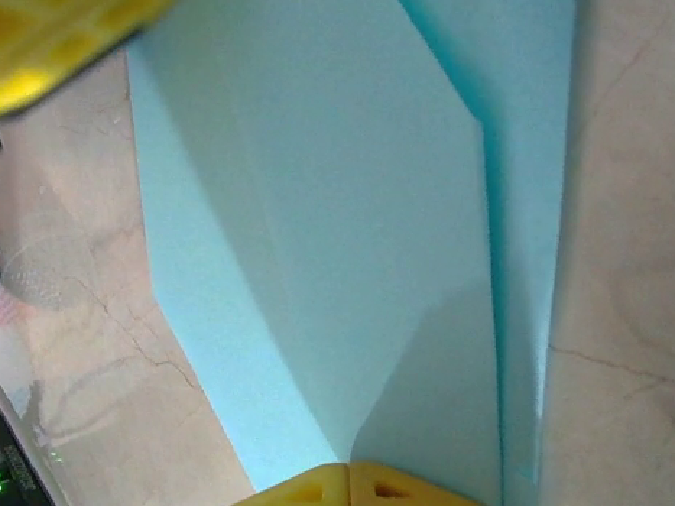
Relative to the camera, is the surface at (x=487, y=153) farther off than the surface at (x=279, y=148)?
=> no
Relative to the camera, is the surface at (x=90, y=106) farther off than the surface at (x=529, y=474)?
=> yes
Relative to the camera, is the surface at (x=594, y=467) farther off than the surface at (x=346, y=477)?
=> no
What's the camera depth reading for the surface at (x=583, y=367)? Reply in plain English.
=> 6.0 centimetres, roughly.
